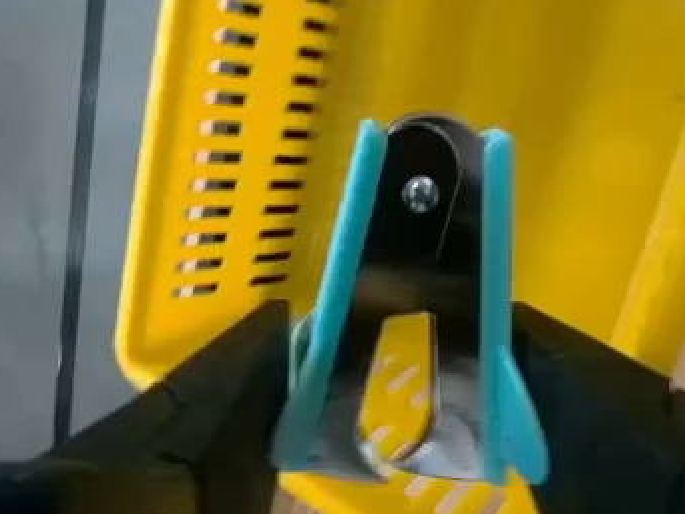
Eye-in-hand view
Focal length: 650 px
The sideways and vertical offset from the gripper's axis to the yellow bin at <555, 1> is 3.6 centimeters to the right and 5.5 centimeters up.
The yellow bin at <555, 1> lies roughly 8.5 centimeters from the fingertips.
